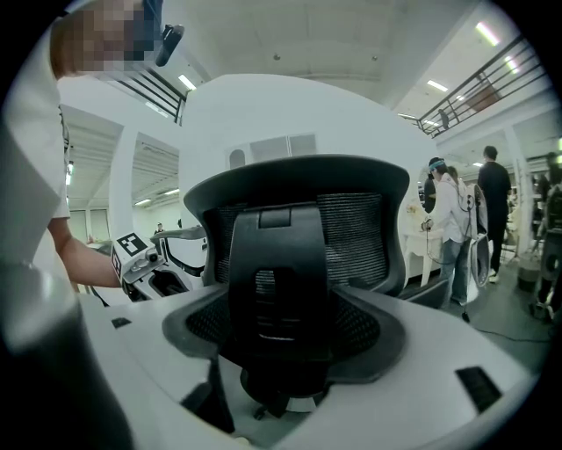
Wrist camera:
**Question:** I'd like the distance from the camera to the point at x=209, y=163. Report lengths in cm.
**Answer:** 155.1 centimetres

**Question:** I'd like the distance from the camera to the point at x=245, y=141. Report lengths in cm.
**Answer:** 141.2 centimetres

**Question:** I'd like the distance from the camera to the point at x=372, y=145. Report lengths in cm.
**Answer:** 118.1 centimetres

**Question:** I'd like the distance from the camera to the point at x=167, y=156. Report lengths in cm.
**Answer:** 212.1 centimetres

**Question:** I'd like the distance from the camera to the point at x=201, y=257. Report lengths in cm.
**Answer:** 127.0 centimetres

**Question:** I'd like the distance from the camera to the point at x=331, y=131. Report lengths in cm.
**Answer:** 122.1 centimetres

